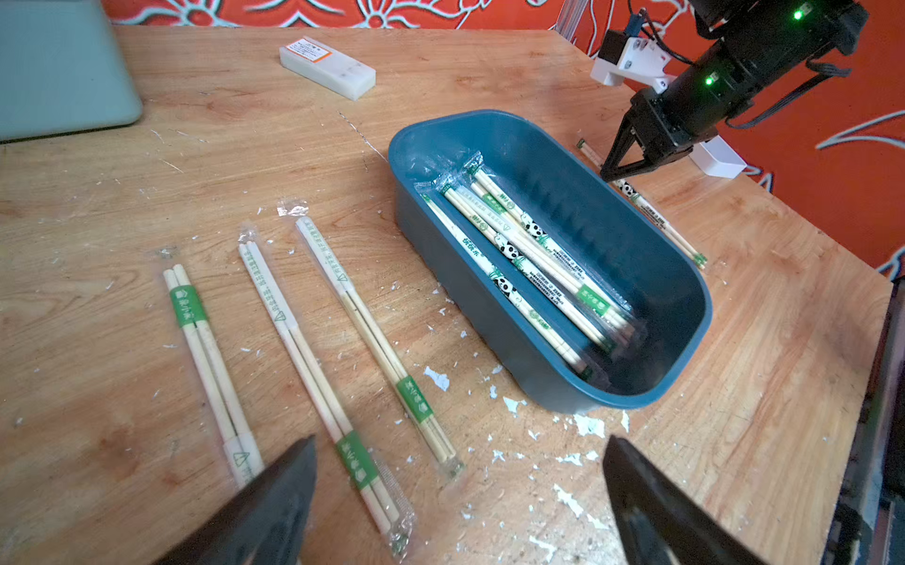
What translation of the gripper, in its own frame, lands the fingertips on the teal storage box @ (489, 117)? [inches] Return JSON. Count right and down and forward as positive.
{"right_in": 1.2, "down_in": -3.0, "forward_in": 10.6}
